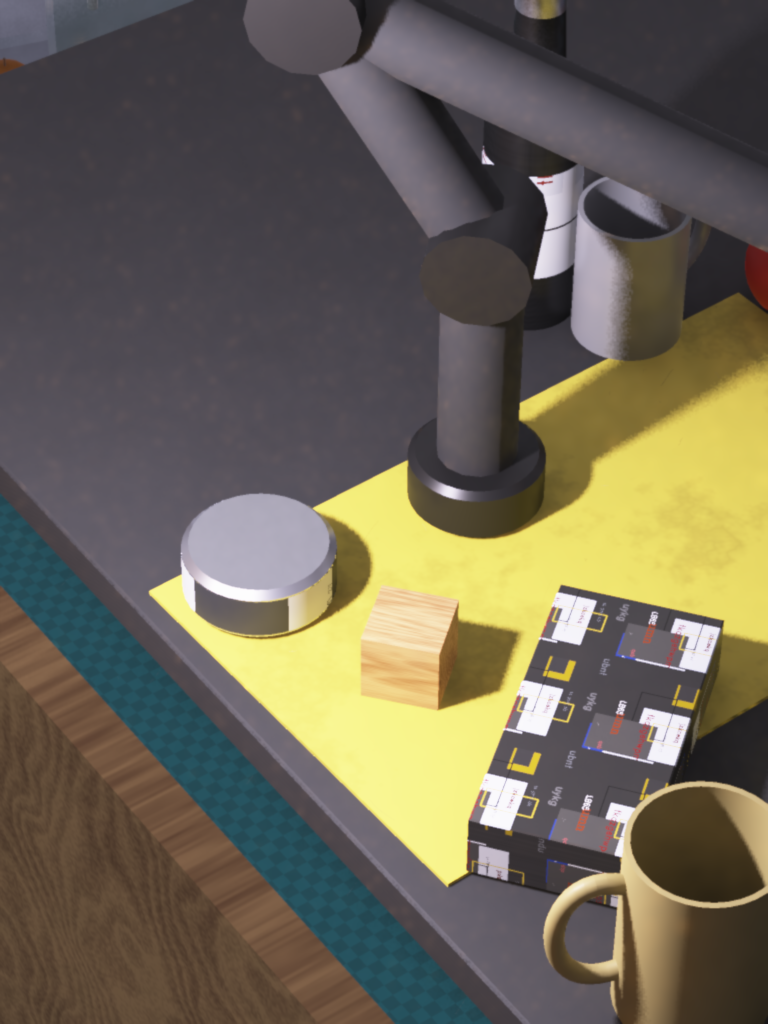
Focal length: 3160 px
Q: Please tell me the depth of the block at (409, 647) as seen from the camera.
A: Close to 165 cm.
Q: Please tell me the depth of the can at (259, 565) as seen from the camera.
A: Close to 170 cm.
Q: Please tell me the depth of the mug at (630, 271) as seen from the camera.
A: Close to 184 cm.
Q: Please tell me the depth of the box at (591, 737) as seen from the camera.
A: Close to 161 cm.
